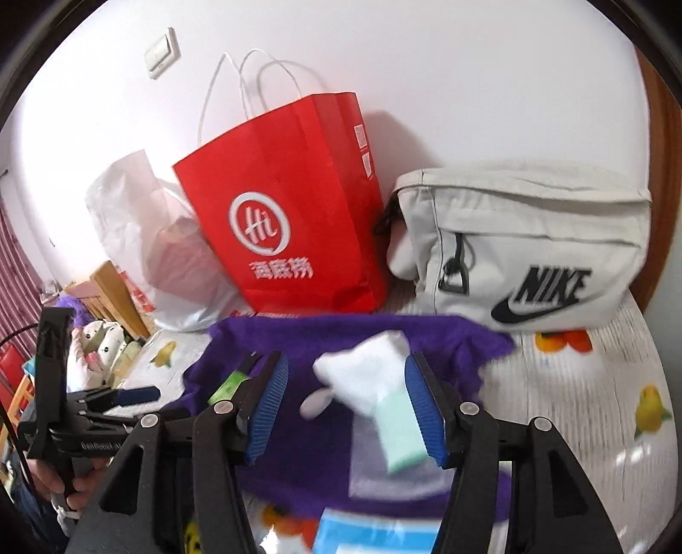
How far back from the lens is the towel seen at x=307, y=442?
=> Approx. 9.0 inches.
So how far away from us is the beige bag seen at x=524, y=251 in this picture?
=> Approx. 8.0 inches.
Is the sock seen at x=375, y=379 or the spot at x=331, y=420 the nearer one?
=> The sock seen at x=375, y=379.
Is the spot at x=339, y=343 nearer to the point the photo was taken from than the spot at x=518, y=268? Yes or no?
=> No.
Quick one: depth of the spot at x=297, y=510?
=> Approx. 6.3 inches.
Give me the range from the camera to the spot at x=383, y=151.
=> Approx. 12.4 inches.
More than 8 inches between the camera and the spot at x=216, y=327? Yes or no?
=> Yes.
I'm checking: the spot at x=337, y=290 further than 20 inches from the camera? Yes or no?
=> No.
